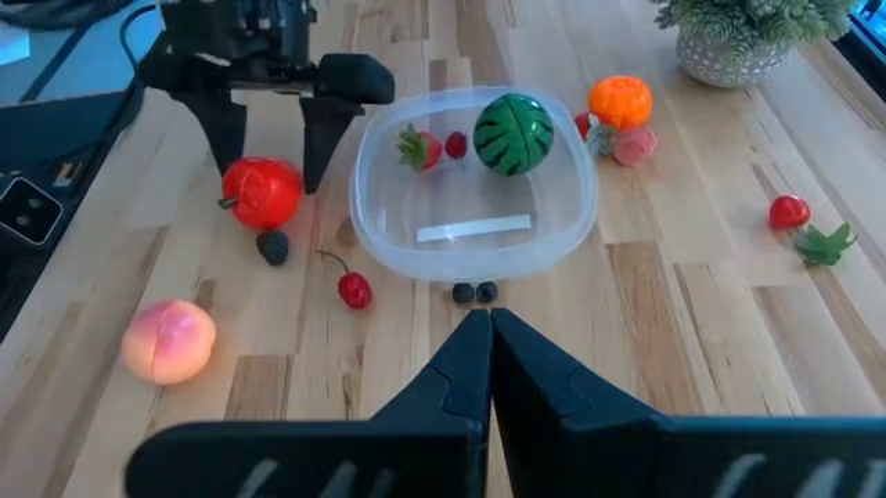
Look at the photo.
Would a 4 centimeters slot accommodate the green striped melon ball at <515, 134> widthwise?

No.

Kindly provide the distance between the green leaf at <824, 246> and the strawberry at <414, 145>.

Approximately 31.5 centimeters.

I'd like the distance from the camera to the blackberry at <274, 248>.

Approximately 34.1 centimeters.

